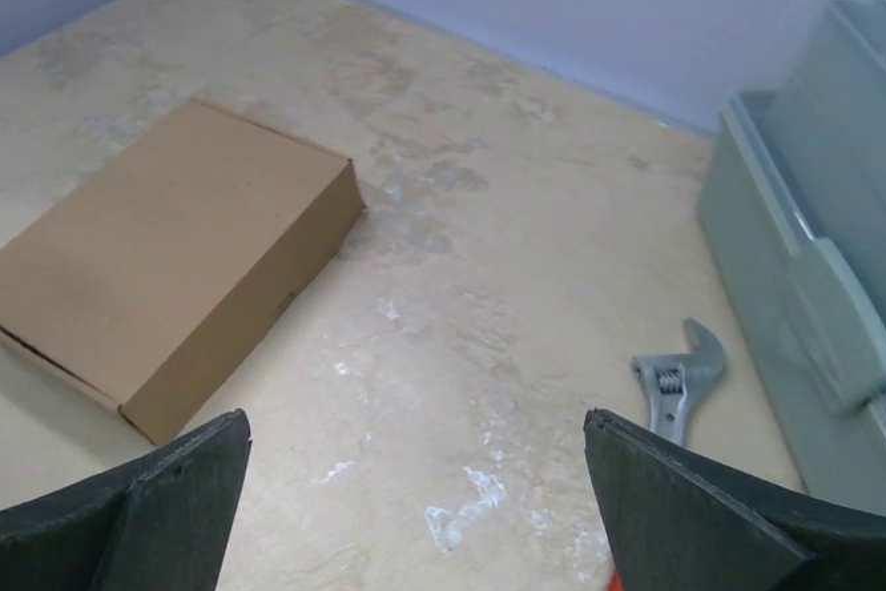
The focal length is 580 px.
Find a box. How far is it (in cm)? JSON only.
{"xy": [137, 289], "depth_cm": 40.8}
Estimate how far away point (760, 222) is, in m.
0.390
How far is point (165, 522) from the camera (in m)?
0.098
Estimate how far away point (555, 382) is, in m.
0.426
